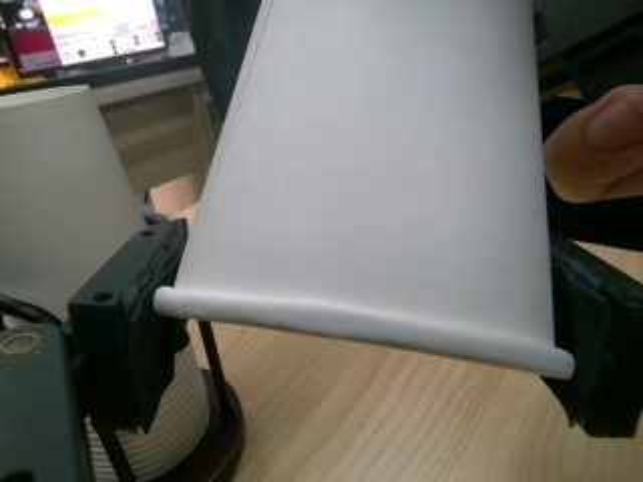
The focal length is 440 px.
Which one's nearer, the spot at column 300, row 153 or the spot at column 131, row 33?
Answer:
the spot at column 300, row 153
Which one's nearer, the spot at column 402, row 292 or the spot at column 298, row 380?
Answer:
the spot at column 402, row 292
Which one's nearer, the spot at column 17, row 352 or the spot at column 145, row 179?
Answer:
the spot at column 17, row 352
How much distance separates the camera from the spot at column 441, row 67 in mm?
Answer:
79 mm
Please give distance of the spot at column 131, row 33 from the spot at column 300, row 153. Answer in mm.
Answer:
2172 mm
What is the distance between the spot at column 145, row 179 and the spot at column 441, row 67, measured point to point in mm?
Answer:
1735 mm
